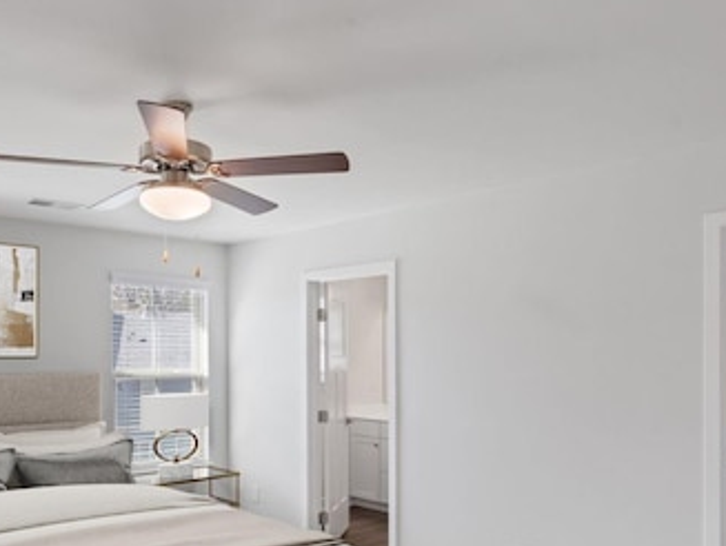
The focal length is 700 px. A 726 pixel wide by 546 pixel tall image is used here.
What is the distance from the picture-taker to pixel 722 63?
8.64ft

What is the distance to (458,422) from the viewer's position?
14.1ft

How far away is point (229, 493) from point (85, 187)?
289 centimetres

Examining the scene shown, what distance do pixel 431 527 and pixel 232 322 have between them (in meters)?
2.43

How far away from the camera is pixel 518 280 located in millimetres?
4116

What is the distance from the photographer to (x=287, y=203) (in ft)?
14.5

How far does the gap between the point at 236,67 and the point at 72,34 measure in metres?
0.54

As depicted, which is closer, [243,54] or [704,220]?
[243,54]

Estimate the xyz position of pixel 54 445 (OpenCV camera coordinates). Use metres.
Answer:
(-1.94, 1.07, 4.08)

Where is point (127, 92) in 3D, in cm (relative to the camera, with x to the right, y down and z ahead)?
(-87, -66, 257)

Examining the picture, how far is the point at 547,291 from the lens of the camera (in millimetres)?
3991

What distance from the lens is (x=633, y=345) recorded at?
12.0ft

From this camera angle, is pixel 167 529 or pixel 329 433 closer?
pixel 167 529

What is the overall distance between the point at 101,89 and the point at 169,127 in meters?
0.42

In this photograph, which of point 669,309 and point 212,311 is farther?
point 212,311

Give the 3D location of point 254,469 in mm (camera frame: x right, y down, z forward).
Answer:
(-888, 1599, 5498)

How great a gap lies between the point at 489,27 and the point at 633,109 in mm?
1046

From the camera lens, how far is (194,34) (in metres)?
2.16

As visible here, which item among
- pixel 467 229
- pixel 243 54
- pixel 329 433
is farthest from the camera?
pixel 329 433

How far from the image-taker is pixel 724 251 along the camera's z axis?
344 cm

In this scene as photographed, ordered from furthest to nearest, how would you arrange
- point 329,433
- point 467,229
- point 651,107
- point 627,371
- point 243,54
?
point 329,433, point 467,229, point 627,371, point 651,107, point 243,54

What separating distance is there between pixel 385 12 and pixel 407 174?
1781mm

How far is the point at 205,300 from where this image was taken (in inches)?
226
